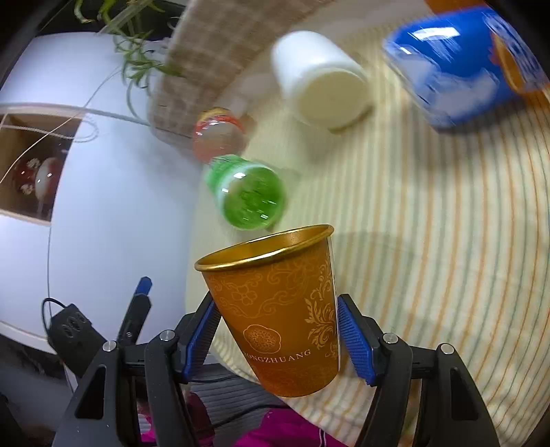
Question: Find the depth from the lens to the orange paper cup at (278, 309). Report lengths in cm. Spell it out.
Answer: Eight centimetres

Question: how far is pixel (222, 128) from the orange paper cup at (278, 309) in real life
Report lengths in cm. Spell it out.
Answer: Twenty-eight centimetres

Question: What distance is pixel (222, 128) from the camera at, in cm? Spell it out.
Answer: Twenty-seven centimetres

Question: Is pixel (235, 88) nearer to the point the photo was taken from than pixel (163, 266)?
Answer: Yep

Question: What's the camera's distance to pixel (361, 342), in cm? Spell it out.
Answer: Seven centimetres

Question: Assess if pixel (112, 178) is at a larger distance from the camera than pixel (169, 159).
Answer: Nope

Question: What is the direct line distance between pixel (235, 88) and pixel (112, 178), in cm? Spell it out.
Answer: Thirty-eight centimetres

